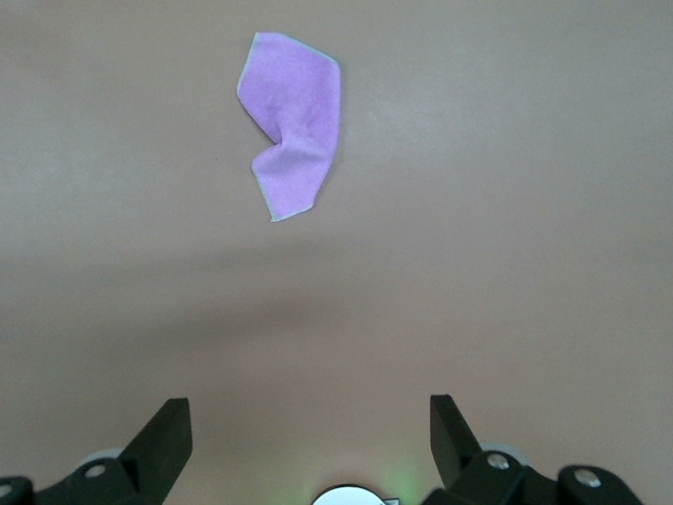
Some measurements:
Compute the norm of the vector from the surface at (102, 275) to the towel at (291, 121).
about 37.9 cm

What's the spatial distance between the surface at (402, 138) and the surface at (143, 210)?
about 40.3 cm

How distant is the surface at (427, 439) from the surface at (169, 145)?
about 62.6 cm

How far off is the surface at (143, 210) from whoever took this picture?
about 61.3 cm

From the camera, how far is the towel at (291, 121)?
about 58.4 cm

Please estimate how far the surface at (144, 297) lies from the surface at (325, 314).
about 28.7 cm

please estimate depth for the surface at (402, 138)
about 59.6 cm

